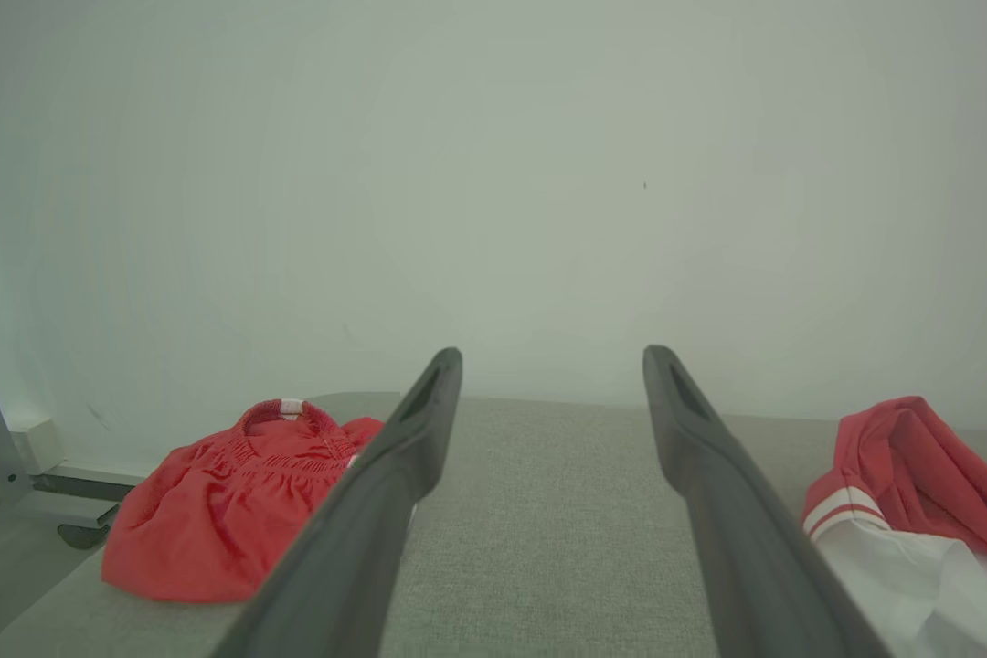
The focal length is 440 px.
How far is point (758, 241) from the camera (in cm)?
57.9
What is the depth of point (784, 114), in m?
0.534
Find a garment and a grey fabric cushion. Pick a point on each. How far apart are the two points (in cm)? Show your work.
Garment: at (215, 513), depth ≈ 28.0 cm
Grey fabric cushion: at (548, 563), depth ≈ 27.9 cm
Gap across the image ≈ 21.9 cm
Depth gap = 28.0 − 27.9 = 0.1 cm
Total distance = √(gap across the image² + depth gap²) = √(21.9² + 0.1²) = 21.9 cm
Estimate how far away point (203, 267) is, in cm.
61.2
